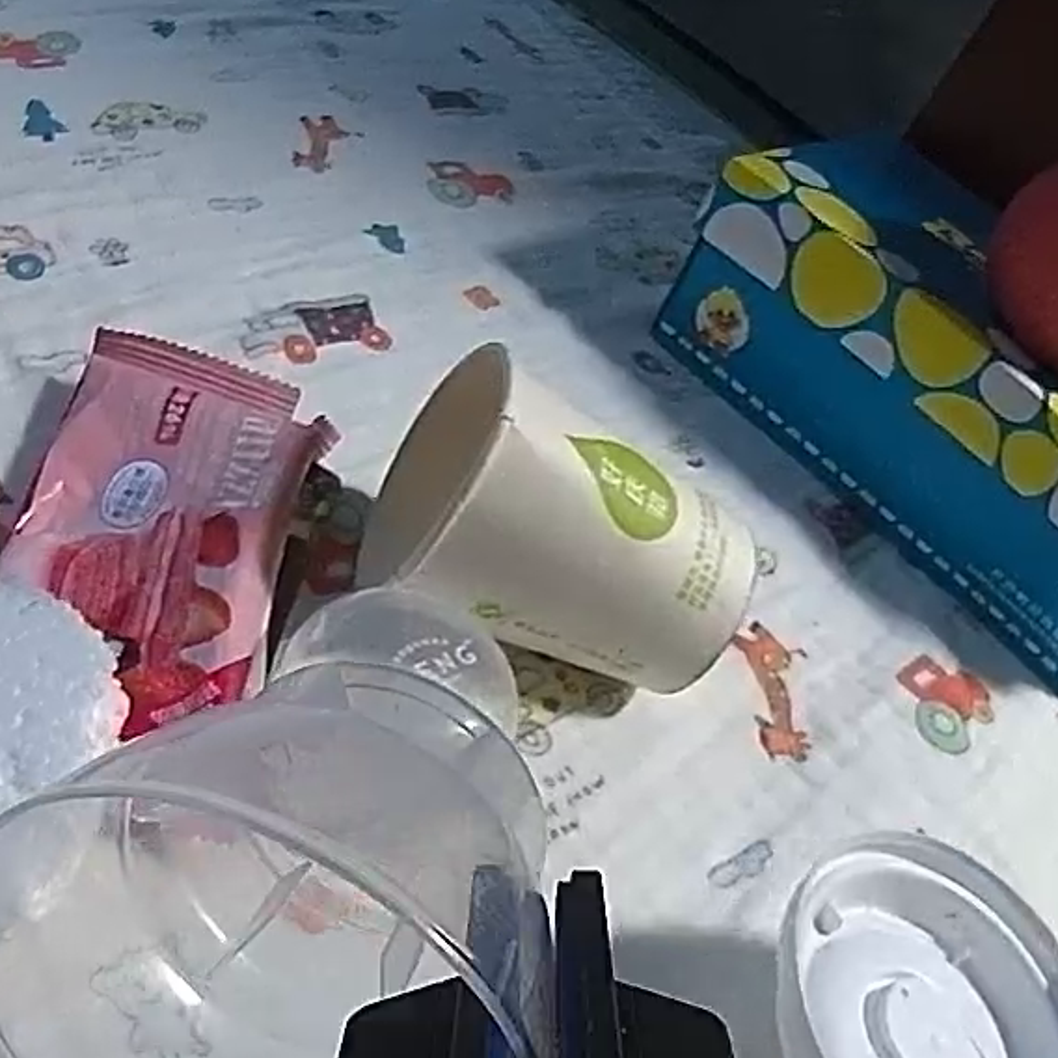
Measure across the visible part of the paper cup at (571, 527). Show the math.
Real size ≈ 5.3 cm
Edges: (525, 644), (609, 433)
Size in pixels = √((609 − 525)² + (644 − 433)²) = 227 px
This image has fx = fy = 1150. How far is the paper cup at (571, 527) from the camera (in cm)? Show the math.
Distance = focal length × real size ÷ size in pixels = 1150 × 5.3 ÷ 227 = 26.9 cm
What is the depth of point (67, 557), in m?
0.257
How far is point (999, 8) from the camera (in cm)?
45.0
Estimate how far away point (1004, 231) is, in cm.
35.9
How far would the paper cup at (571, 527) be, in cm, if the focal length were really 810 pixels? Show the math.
Distance = focal length × real size ÷ size in pixels = 810 × 5.3 ÷ 227 = 18.9 cm
